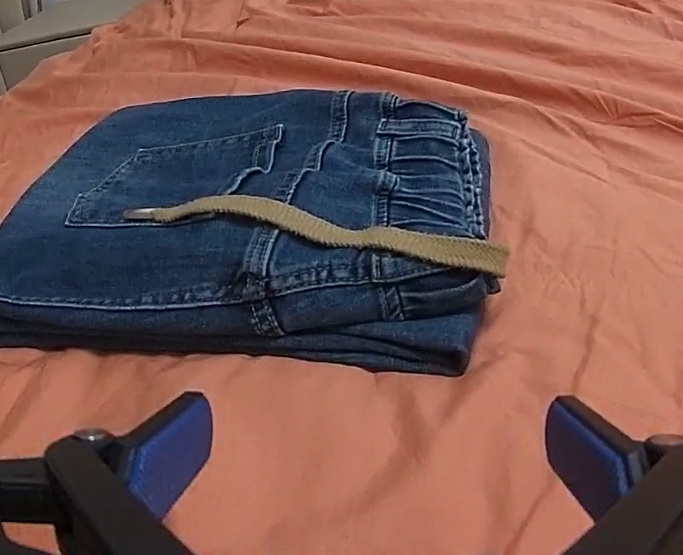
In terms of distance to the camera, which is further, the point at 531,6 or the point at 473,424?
the point at 531,6

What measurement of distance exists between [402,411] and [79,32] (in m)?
1.334

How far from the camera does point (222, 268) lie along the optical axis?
1.058 ft

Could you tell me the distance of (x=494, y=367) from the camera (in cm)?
30.2

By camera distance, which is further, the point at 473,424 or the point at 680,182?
the point at 680,182

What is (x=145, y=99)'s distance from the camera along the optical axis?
58.1 centimetres

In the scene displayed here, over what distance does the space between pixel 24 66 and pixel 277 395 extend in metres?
1.407

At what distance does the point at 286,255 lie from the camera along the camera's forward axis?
1.051 feet

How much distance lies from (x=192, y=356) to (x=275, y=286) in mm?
59

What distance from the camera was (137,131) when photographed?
1.575 feet

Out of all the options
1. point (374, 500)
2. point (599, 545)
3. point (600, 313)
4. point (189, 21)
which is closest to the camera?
point (599, 545)

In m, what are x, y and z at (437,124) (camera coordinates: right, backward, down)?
(0.061, -0.396, -0.097)

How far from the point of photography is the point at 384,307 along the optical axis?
1.031 ft

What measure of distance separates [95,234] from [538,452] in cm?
27.2

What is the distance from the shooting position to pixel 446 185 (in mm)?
370

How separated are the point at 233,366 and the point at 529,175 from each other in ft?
0.815

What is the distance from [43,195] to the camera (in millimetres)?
438

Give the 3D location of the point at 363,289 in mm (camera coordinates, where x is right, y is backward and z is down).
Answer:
(11, -314, 6)

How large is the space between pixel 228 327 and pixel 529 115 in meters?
0.315

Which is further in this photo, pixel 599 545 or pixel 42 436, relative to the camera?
pixel 42 436

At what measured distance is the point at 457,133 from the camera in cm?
39.2

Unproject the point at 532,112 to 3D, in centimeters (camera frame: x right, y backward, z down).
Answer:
(15.4, -49.2, -13.4)

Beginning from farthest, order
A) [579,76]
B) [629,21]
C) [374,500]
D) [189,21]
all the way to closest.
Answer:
[189,21] > [629,21] > [579,76] > [374,500]
